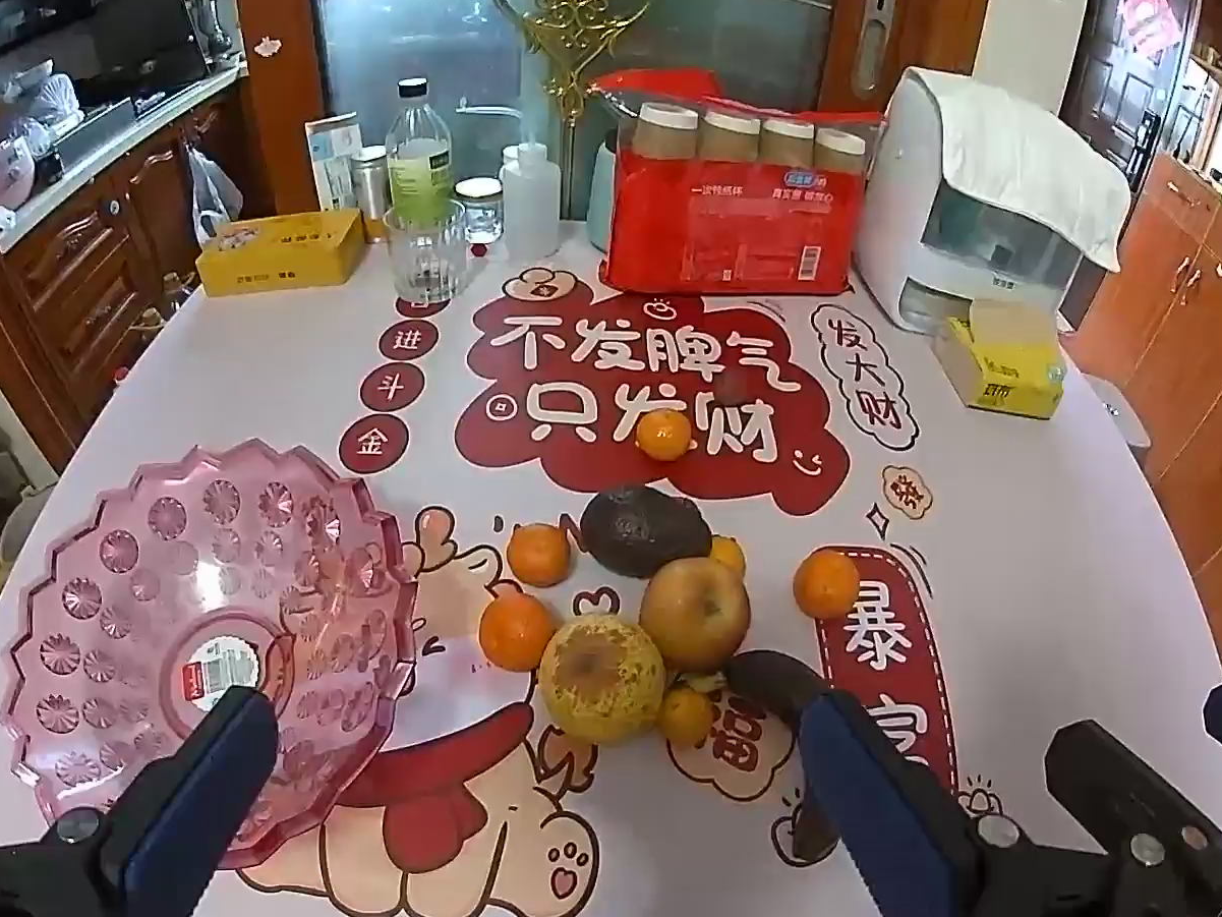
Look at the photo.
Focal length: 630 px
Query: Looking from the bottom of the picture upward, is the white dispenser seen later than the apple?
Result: Yes.
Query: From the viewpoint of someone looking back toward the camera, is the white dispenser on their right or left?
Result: Left.
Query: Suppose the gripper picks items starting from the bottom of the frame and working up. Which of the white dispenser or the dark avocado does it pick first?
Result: The dark avocado.
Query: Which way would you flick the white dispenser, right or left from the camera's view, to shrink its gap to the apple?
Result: Left.
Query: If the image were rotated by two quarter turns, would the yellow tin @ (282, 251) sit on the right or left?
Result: Right.
